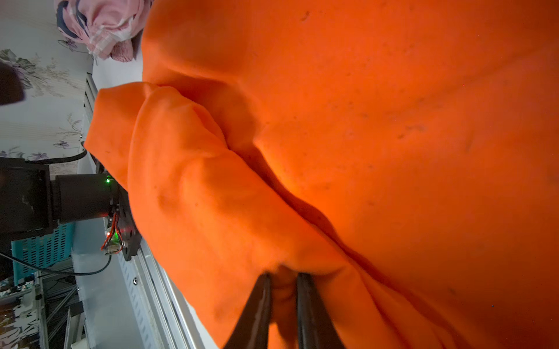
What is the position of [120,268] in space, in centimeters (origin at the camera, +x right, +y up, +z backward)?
(-24.5, -13.6, -30.2)

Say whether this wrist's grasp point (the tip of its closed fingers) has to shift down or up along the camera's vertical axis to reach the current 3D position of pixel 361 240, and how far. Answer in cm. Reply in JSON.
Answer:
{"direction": "up", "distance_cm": 2.3}

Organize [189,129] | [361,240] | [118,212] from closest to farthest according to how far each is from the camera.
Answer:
[361,240] < [189,129] < [118,212]

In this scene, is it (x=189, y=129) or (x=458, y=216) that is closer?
(x=458, y=216)

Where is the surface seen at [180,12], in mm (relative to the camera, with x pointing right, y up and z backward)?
(-66, 100, -130)

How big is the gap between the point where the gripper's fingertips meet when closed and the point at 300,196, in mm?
41

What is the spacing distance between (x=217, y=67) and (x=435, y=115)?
113 mm

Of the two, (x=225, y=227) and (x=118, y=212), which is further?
(x=118, y=212)

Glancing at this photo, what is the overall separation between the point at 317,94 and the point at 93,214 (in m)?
0.343

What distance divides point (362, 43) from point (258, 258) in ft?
0.303

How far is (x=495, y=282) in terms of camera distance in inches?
2.55

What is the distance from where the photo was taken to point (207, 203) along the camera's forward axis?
94 mm

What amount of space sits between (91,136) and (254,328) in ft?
0.582

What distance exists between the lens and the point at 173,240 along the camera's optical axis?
0.111m

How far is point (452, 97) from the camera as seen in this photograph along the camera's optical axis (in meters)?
0.064

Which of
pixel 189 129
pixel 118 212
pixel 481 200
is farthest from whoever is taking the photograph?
pixel 118 212

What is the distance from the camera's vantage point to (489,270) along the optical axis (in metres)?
0.065

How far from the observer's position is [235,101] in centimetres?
11.7

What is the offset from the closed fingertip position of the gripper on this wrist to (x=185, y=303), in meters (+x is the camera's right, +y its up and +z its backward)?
(-0.089, -0.064, -0.089)

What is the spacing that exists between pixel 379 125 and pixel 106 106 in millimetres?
180

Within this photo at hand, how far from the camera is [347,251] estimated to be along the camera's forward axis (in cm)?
8.9

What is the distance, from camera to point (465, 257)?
0.223ft

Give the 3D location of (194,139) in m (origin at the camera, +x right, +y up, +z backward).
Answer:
(-0.046, 0.017, -0.106)

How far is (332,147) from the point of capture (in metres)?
0.087

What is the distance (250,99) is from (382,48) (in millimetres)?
66

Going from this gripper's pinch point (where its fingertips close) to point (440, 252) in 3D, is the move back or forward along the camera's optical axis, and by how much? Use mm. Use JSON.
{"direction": "back", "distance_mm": 23}

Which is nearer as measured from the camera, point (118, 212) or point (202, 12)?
point (202, 12)
